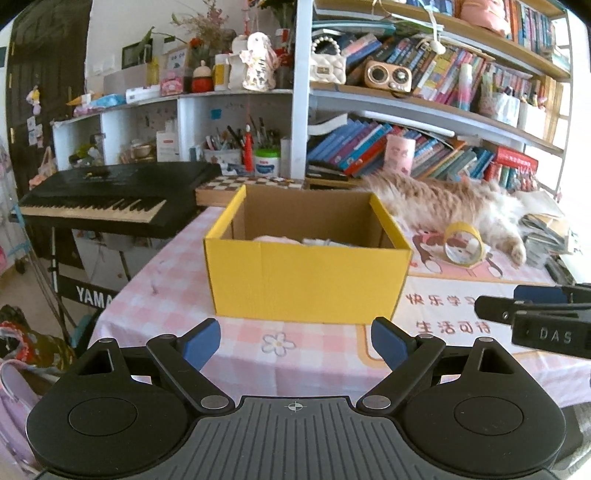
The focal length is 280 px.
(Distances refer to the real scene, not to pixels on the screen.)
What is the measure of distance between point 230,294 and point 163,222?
0.356 meters

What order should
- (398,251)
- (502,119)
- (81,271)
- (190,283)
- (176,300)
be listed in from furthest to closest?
1. (81,271)
2. (502,119)
3. (190,283)
4. (176,300)
5. (398,251)

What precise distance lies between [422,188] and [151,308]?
61.9 cm

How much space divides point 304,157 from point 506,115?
0.649 meters

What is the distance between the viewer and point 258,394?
1.081ft

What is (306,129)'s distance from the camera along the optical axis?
28.05 inches

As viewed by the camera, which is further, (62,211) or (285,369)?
(62,211)

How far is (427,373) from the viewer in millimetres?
71

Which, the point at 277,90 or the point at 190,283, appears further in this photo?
the point at 277,90

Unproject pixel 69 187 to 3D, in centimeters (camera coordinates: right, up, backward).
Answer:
(-85.9, 25.2, -75.5)

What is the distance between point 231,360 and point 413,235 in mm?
495

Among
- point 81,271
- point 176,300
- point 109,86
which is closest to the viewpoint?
point 176,300

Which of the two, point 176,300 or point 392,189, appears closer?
point 176,300

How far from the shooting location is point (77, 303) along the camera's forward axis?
0.990 metres

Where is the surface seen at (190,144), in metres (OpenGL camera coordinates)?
(-0.386, 0.396, -0.890)

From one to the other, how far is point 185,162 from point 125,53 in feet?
2.499

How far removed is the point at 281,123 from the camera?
0.936 metres

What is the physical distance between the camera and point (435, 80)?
64.1 centimetres

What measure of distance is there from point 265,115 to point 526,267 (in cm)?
98.2

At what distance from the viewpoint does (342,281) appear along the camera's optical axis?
0.316 meters

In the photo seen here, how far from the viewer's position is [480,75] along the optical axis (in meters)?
0.589

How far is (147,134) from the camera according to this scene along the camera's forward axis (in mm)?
1046

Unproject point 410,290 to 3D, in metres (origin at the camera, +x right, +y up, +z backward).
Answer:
(0.187, -0.059, -0.426)
